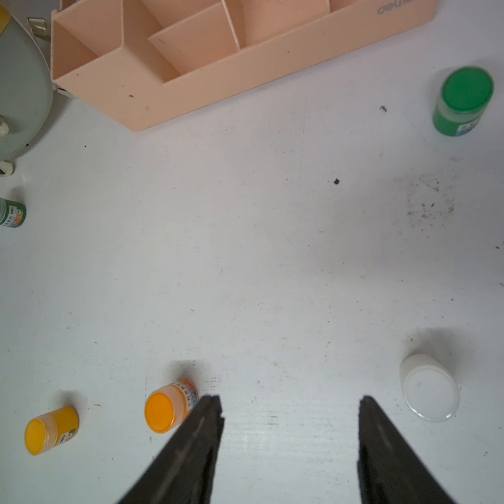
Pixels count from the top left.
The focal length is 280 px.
Question: Fingertips to the green can near <467, 90>: how far, in cm? Just the number.
Answer: 22.5

